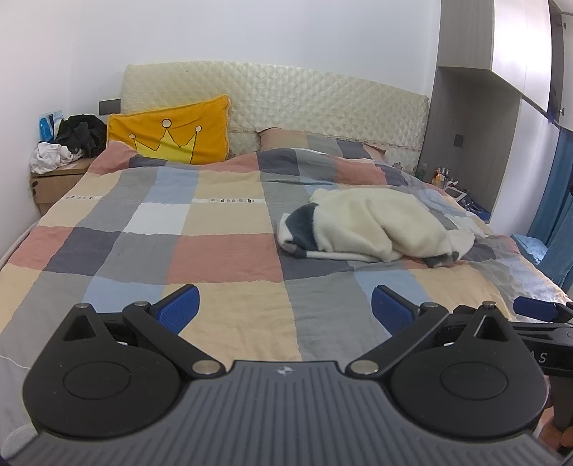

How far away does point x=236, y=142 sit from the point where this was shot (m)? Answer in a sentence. Point x=236, y=142 appears at a camera distance of 1.32 metres.
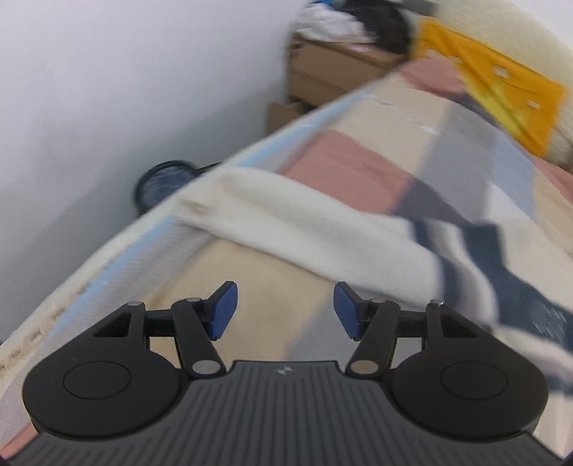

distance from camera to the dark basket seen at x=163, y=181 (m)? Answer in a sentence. Along the camera's viewing axis, the dark basket seen at x=163, y=181 is 0.85 metres out.
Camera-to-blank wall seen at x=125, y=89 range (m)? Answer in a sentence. The depth of the blank wall seen at x=125, y=89 is 0.59 metres.
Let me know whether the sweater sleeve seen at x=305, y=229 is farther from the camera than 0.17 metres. yep
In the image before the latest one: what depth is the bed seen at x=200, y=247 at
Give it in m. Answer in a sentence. The range from the camera to the bed seen at x=200, y=247 is 0.61 metres.
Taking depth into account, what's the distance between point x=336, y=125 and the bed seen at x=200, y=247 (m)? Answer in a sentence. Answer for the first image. The vector from point x=336, y=125 to the bed seen at x=200, y=247 has a length of 1.07 metres.
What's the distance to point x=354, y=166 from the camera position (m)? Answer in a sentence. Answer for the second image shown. In camera coordinates, point x=354, y=166 has a depth of 0.42 metres.
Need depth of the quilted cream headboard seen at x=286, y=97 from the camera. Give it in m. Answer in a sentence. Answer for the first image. The range from the camera to the quilted cream headboard seen at x=286, y=97 is 1.28 metres.
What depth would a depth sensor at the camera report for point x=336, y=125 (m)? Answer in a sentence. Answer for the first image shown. Looking through the camera, point x=336, y=125 is about 1.36 metres away.
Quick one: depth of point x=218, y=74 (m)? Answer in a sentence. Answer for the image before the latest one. Along the camera's viewing axis, point x=218, y=74 is 1.17 metres out.
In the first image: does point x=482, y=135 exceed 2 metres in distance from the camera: nope
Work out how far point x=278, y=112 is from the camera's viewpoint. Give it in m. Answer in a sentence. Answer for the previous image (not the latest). From where the picture was taken, point x=278, y=112 is about 1.30 metres away.
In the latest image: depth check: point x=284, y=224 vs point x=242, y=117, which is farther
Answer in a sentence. Out of point x=284, y=224 and point x=242, y=117, the one further from the camera is point x=242, y=117.
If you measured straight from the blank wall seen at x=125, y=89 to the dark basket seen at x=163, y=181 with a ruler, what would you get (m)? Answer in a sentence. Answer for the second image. A string stretched from the blank wall seen at x=125, y=89 to the dark basket seen at x=163, y=181 would measure 0.35 metres.
